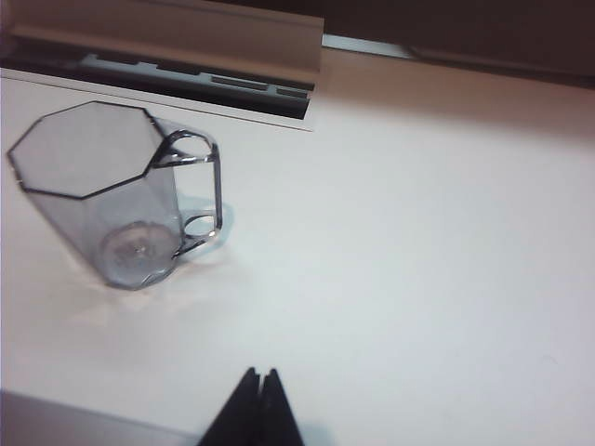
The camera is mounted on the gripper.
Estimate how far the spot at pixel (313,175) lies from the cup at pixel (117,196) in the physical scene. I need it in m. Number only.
0.185
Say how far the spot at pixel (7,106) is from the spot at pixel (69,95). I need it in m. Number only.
0.056
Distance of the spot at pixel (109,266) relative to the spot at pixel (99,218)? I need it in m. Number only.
0.050
